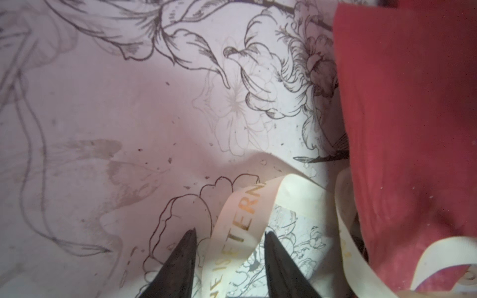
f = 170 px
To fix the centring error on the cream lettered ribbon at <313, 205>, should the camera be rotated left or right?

Right

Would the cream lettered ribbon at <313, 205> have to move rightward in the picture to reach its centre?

No

